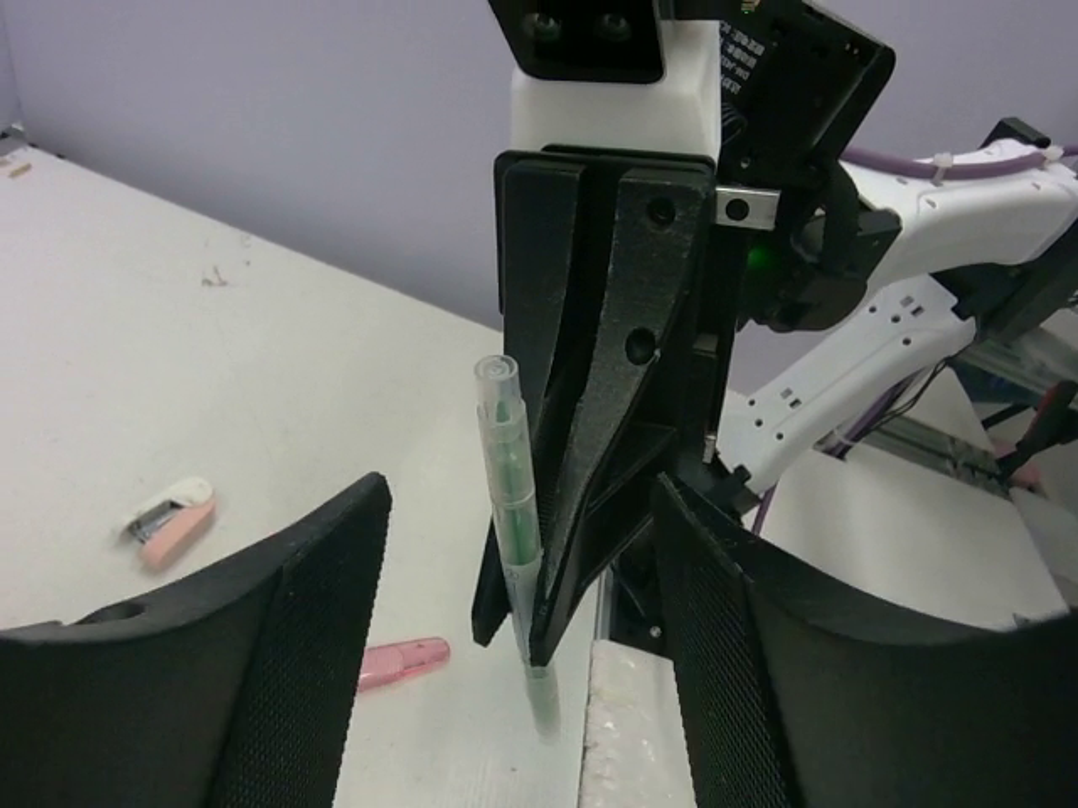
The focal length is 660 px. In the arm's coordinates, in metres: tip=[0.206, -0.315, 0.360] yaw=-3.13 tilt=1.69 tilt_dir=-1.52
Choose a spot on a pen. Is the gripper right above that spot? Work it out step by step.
Pen: pixel (511, 489)
Going straight down, the gripper lands at: (513, 517)
Gap right in the picture ≈ -0.003 m
Gap up in the picture ≈ -0.001 m
Picture right, in the arm's axes = (cos(yaw), sin(yaw)) = (cos(-3.13), sin(-3.13)) = (-1.000, -0.012)
Picture up, in the arm's axes = (-sin(yaw), cos(yaw)) = (0.012, -1.000)
Move = gap right × picture right + gap up × picture up = -0.003 × (-1.000, -0.012) + (-0.001) × (0.012, -1.000) = (0.003, 0.001) m
Goal = tip + move = (0.206, -0.315) + (0.003, 0.001) = (0.209, -0.314) m
Length of the move = √(0.003² + 0.001²) = 0.003 m
Lined up (within 0.02 m)? 0.003 < 0.02, so yes
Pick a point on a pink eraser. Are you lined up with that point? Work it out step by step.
Pink eraser: pixel (174, 524)
Going straight down, the gripper lands at: (513, 517)
Gap right in the picture ≈ -0.157 m
Gap up in the picture ≈ 0.196 m
Picture right, in the arm's axes = (cos(yaw), sin(yaw)) = (cos(-3.13), sin(-3.13)) = (-1.000, -0.012)
Picture up, in the arm's axes = (-sin(yaw), cos(yaw)) = (0.012, -1.000)
Move = gap right × picture right + gap up × picture up = -0.157 × (-1.000, -0.012) + 0.196 × (0.012, -1.000) = (0.159, -0.194) m
Goal = tip + move = (0.206, -0.315) + (0.159, -0.194) = (0.365, -0.509) m
Length of the move = √(0.159² + (-0.194)²) = 0.251 m
Lined up (within 0.02 m)? 0.251 ≥ 0.02, so no
